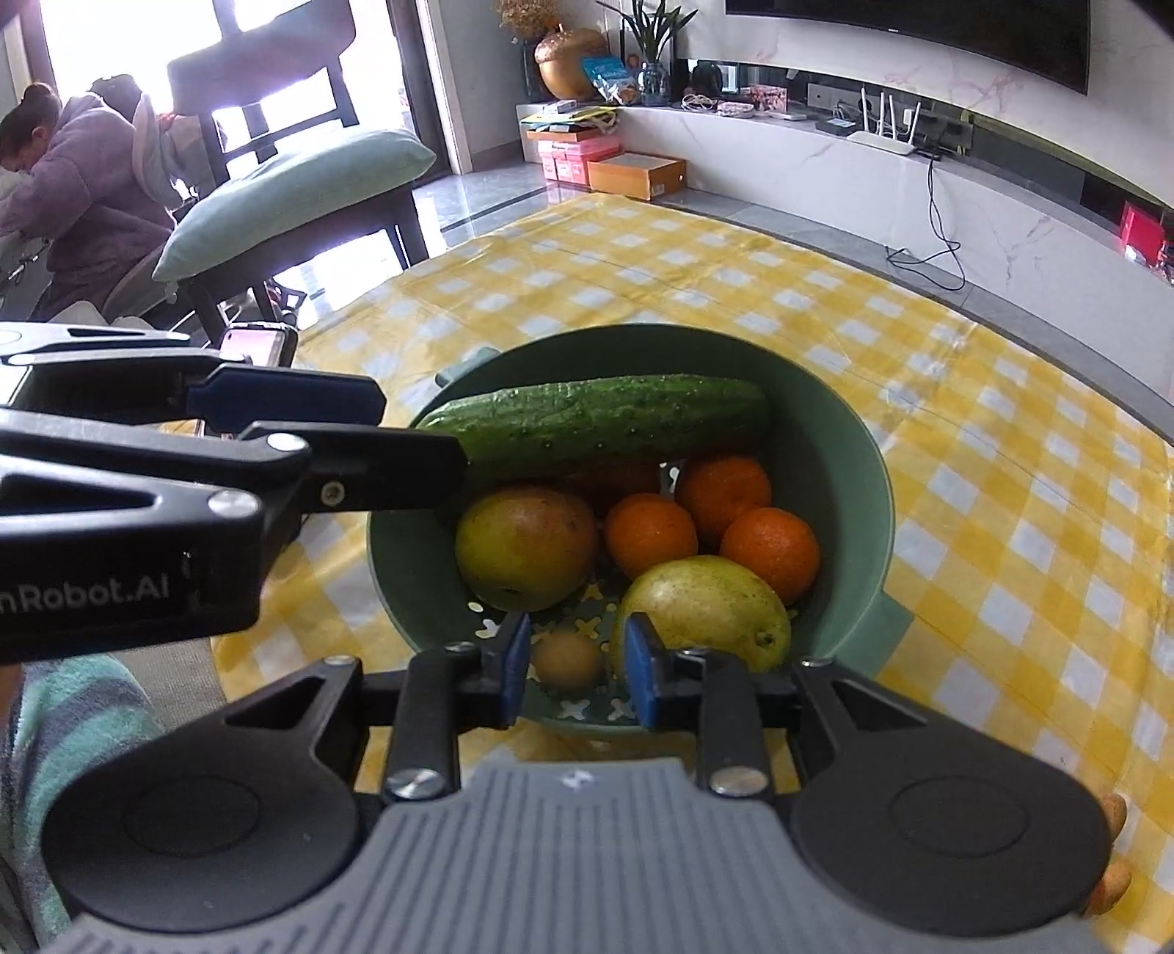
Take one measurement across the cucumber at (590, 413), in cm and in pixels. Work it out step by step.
Real span ~ 3.6 cm
Endpoints: (585, 380), (600, 467)
Apparent span = sqrt((600 - 585)**2 + (467 - 380)**2) = 88 px
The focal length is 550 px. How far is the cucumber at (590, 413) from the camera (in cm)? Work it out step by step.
Depth = focal length * real span / apparent span = 550 * 3.6 / 88 = 22.5 cm
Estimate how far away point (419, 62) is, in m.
1.910
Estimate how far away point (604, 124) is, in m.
1.760
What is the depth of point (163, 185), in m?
0.942
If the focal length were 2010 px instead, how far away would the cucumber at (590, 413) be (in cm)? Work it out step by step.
Depth = focal length * real span / apparent span = 2010 * 3.6 / 88 = 82.2 cm
